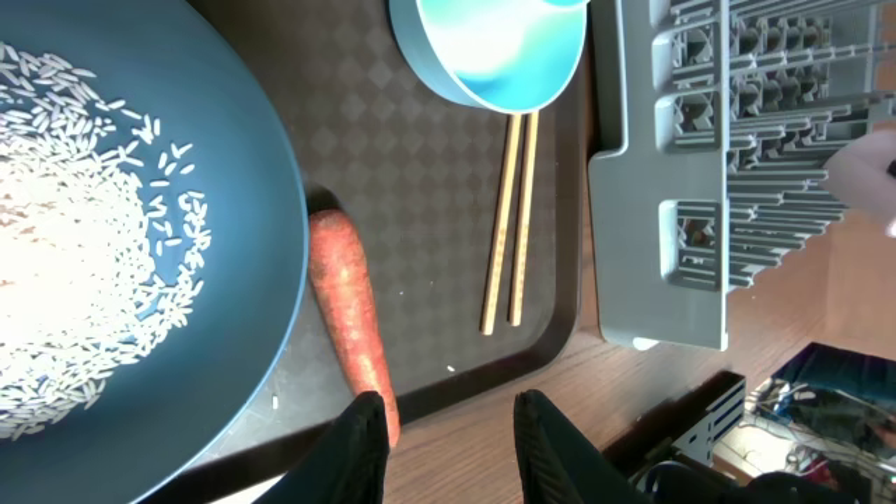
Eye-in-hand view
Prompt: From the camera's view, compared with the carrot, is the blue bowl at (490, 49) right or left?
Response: Right

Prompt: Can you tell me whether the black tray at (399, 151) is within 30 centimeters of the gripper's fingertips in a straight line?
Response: Yep

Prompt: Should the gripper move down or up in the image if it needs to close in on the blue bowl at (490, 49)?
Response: Up

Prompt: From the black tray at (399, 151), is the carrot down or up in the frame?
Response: Down

